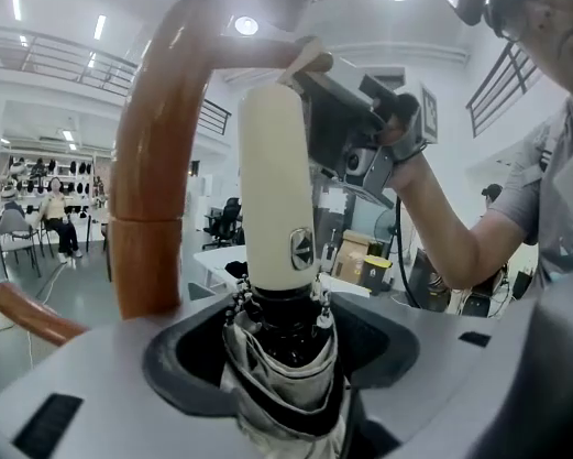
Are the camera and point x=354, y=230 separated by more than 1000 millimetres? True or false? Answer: True.
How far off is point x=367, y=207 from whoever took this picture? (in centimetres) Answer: 322.9 centimetres.
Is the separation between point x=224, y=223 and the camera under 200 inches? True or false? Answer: True.
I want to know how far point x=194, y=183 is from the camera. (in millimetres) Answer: 4750 millimetres.
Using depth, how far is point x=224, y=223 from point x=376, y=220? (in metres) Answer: 3.040 metres.
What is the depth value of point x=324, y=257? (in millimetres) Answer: 2904 millimetres.
